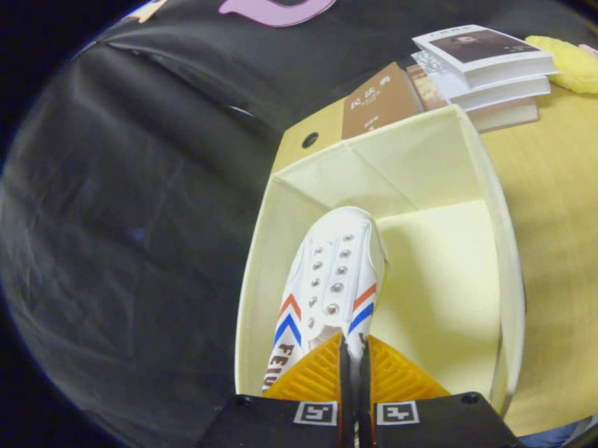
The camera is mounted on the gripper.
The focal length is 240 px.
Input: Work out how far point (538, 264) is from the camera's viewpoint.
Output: Point (538, 264) has a depth from the camera of 15.7 centimetres.
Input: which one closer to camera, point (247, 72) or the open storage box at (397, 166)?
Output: Between point (247, 72) and the open storage box at (397, 166), the lens is nearest to the open storage box at (397, 166).
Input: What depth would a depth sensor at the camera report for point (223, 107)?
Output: In this image, the depth of point (223, 107) is roughly 83.7 centimetres.
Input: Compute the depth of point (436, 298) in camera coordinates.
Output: Along the camera's viewing axis, point (436, 298) is 22.4 centimetres out.
